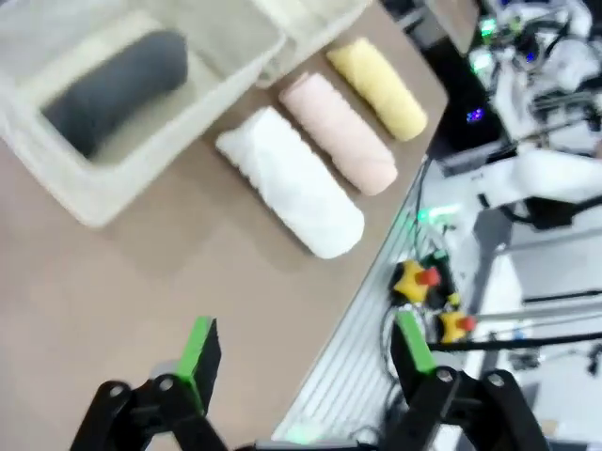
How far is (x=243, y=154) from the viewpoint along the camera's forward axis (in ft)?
1.267

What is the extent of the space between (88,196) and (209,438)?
0.883 feet

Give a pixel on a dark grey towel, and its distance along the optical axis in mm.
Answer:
(118,90), 285 mm

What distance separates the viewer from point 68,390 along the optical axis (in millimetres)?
260

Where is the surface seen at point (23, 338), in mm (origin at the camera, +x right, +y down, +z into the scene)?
(-274, 107, 245)

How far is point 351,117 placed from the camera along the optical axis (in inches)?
19.15

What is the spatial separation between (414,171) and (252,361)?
499 mm

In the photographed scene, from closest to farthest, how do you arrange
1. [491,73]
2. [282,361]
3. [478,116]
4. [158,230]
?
[158,230] → [282,361] → [491,73] → [478,116]

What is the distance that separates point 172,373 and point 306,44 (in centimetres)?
42.6

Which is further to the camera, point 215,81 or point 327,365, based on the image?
point 327,365

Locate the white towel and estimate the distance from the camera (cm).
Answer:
(291, 179), 39.6 cm

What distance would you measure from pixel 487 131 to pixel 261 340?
261.3cm

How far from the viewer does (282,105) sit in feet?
1.645

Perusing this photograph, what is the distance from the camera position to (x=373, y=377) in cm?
70.5

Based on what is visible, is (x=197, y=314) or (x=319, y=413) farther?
(x=319, y=413)

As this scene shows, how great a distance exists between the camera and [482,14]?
2.071 m

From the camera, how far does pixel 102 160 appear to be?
32.8cm

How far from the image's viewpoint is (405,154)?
2.208 ft

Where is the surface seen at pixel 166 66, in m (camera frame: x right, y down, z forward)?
(-0.147, -0.180, 0.323)
